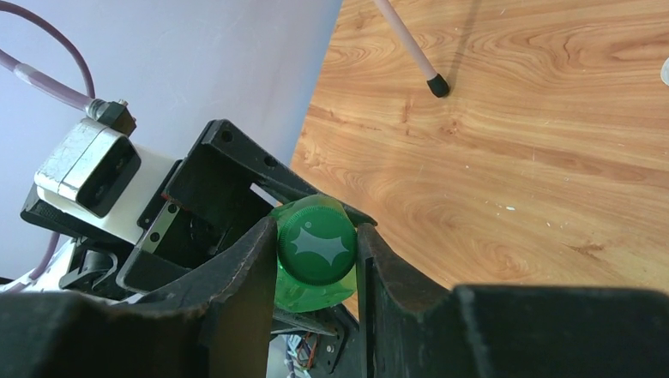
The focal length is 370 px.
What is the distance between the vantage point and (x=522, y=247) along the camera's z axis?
32.4 cm

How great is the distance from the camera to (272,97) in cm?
75.7

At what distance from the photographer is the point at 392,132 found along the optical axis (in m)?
0.515

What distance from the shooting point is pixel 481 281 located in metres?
0.351

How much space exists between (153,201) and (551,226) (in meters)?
0.305

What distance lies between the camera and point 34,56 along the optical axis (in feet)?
1.895

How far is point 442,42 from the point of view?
46.7 centimetres

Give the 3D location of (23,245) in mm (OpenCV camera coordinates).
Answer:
(-544, 99, 637)

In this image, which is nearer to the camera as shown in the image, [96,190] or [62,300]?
[62,300]

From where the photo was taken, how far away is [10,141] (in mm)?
591

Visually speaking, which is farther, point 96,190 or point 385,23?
point 385,23

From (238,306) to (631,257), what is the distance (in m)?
0.287

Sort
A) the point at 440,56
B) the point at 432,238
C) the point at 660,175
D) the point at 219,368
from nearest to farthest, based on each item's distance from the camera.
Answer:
the point at 219,368
the point at 660,175
the point at 432,238
the point at 440,56

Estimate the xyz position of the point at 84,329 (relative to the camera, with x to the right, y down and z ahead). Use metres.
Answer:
(-0.027, 0.015, 0.039)

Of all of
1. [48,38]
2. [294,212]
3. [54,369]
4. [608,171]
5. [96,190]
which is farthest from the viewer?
[48,38]

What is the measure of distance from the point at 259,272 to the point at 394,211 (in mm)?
381

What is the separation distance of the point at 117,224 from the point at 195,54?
21.60 inches

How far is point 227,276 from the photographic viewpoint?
89mm

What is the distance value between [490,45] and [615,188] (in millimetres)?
208

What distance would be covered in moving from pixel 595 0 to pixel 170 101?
645 millimetres

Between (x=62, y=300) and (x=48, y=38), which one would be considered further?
(x=48, y=38)

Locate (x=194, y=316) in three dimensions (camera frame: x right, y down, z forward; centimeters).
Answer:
(-2.3, 2.1, 6.1)

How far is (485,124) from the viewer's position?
1.266 feet
